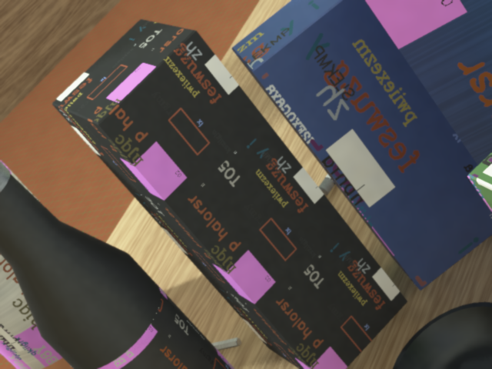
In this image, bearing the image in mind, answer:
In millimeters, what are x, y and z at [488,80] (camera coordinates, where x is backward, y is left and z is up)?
(-511, -103, 44)

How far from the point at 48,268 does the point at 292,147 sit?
0.348m

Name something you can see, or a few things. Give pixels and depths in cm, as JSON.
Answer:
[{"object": "box", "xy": [231, 195], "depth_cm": 61.0}]

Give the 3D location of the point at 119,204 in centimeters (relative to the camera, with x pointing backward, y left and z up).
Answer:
(-327.4, 34.6, -5.4)

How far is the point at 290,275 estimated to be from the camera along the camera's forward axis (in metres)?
0.636

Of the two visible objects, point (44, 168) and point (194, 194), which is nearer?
point (194, 194)

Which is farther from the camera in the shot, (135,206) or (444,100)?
(135,206)

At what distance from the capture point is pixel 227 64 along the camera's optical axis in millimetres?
1072

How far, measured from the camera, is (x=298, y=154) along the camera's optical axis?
34.44 inches

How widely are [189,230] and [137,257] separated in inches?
12.14

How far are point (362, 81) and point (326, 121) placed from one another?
1.09 inches

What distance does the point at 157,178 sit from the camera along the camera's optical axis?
23.19 inches

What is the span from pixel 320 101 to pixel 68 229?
0.474 ft

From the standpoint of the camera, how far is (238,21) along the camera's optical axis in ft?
12.205

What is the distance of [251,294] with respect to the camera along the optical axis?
0.627 meters

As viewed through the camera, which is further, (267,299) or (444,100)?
(267,299)

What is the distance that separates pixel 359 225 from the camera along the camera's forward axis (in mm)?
761

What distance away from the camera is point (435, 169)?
649 millimetres
